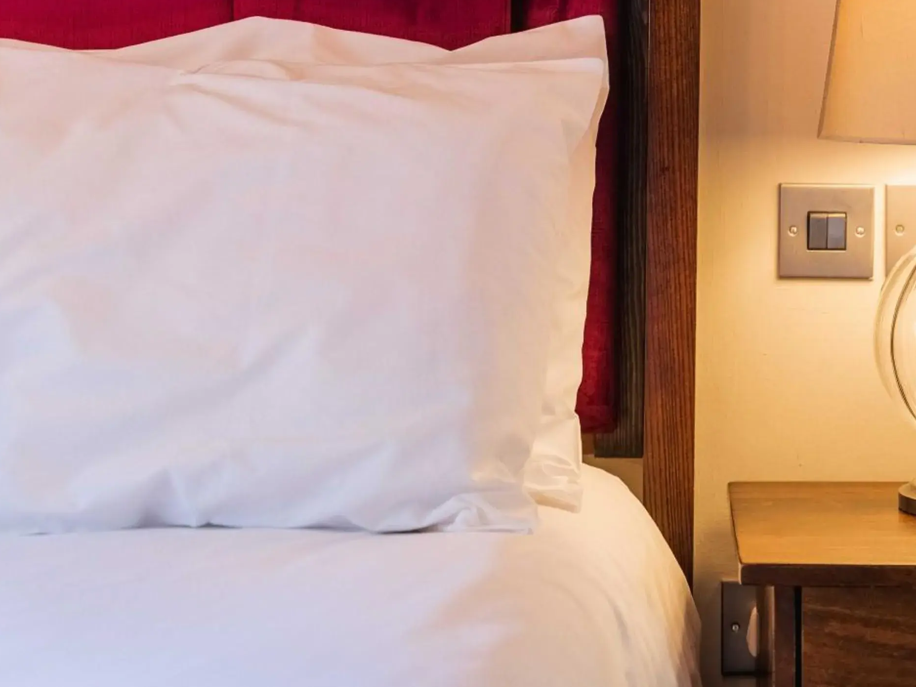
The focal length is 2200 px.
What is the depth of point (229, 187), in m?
1.570
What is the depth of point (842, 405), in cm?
193.1
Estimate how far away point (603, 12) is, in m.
1.843
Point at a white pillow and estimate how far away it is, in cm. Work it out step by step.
Location: (371, 73)
Endpoints: (257, 16), (577, 504)
Span in the image = sqrt((577 - 257)^2 + (504 - 16)^2) = 584 px
Actual span ≈ 46.8 cm
Depth = focal length * actual span / span in the image = 2200 * 46.8 / 584 = 176.3 cm
